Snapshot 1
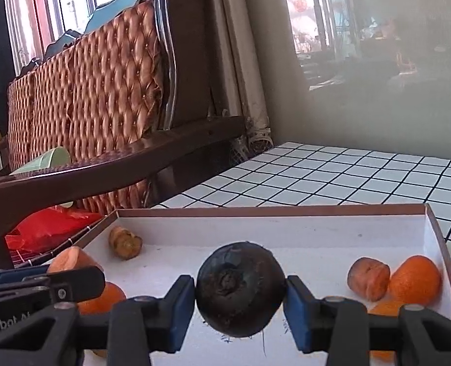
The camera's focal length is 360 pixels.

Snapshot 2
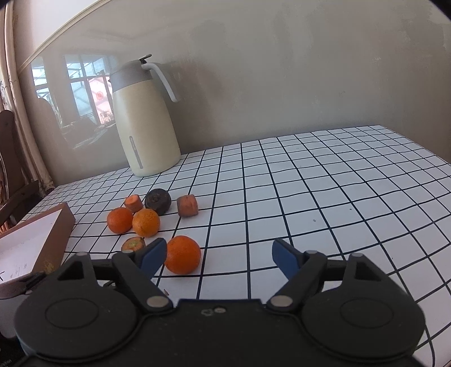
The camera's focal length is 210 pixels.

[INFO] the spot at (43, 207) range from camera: 0.480 metres
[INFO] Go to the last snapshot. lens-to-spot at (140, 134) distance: 0.419 metres
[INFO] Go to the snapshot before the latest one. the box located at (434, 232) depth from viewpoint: 0.249 metres
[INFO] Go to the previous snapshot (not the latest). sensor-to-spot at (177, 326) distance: 0.097 metres
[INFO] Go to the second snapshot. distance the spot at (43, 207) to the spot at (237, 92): 0.665 metres
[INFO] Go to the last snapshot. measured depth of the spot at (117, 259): 0.081 metres
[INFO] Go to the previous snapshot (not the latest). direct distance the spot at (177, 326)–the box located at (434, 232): 0.232 metres
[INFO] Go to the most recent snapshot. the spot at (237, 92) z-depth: 0.493 metres
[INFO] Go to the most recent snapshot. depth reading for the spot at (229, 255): 0.213 metres
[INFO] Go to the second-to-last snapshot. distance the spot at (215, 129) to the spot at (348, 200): 0.318 metres
